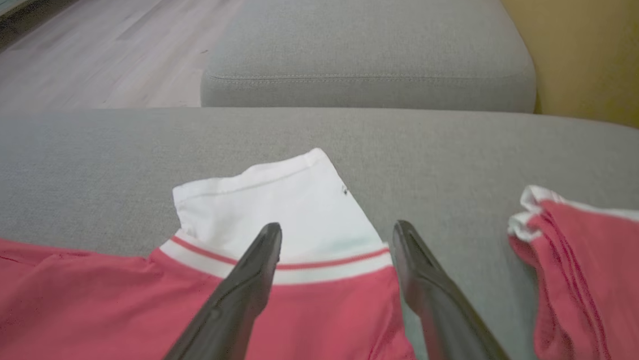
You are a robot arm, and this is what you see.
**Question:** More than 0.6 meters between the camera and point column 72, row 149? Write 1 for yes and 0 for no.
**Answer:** 0

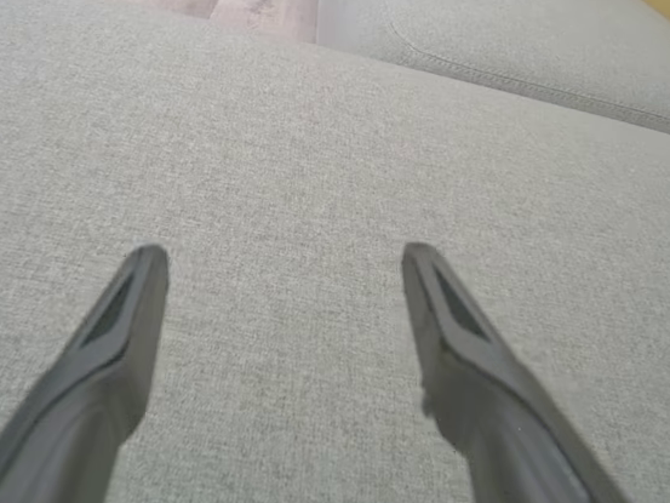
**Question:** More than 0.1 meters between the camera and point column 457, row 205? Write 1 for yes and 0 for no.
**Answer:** 1

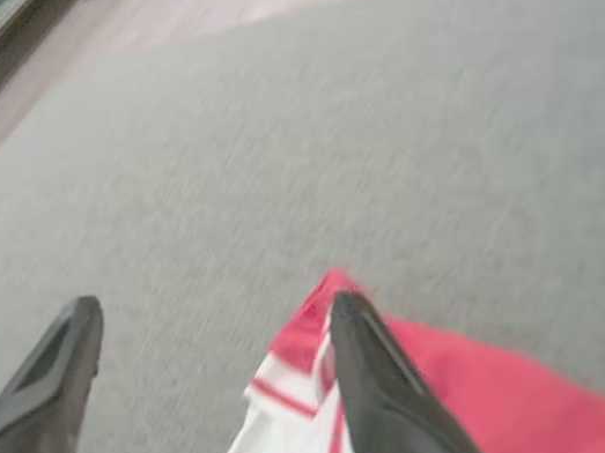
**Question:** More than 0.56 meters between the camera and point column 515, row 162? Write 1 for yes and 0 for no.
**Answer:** 0

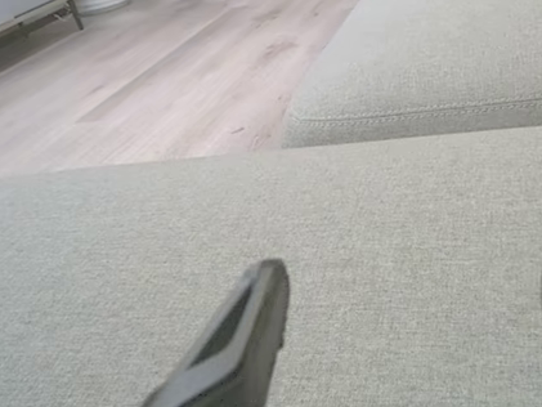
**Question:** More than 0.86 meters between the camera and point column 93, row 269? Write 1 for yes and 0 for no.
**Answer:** 0

